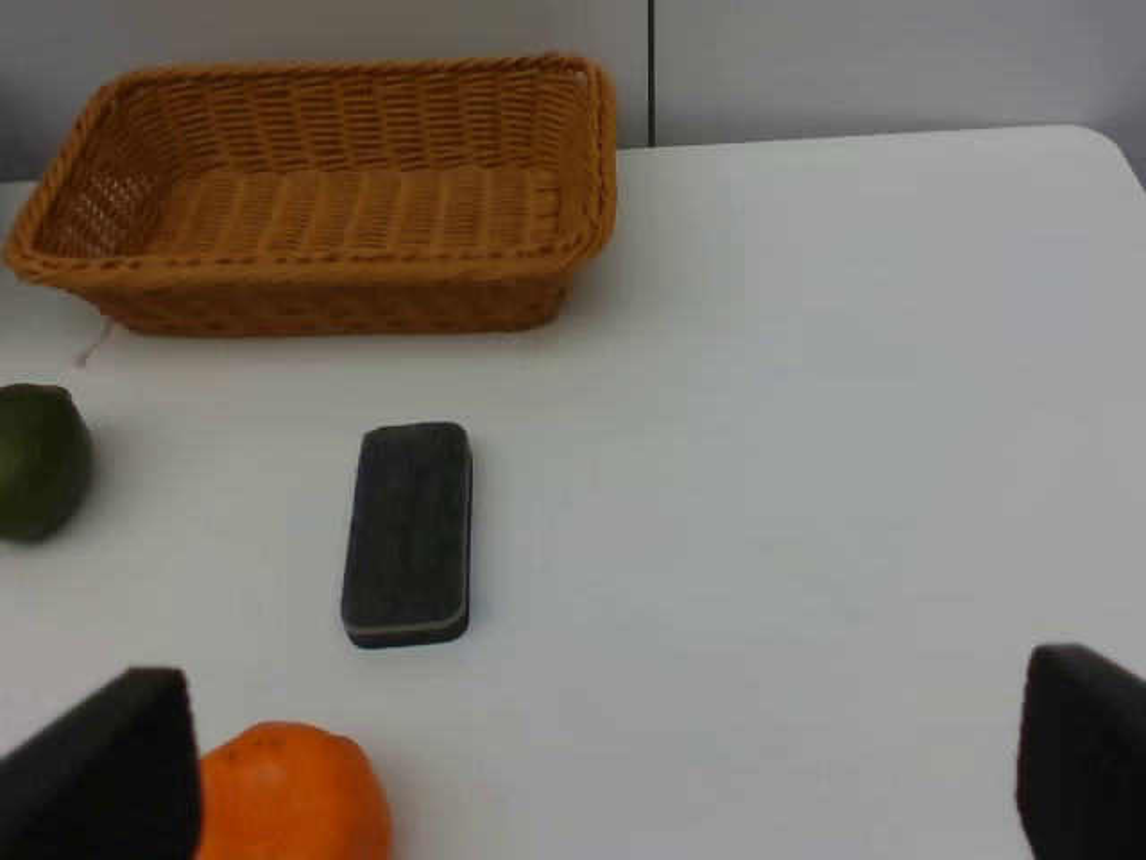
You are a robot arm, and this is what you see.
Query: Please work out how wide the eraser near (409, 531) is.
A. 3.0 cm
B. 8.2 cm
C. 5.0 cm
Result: C.
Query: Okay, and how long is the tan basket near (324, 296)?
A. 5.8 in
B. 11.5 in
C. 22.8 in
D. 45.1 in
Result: B.
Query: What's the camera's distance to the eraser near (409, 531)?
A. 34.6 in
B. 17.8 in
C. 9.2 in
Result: B.
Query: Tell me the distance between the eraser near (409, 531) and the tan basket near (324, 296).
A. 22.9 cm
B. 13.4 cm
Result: B.
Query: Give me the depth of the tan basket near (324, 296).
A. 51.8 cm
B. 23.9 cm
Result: A.
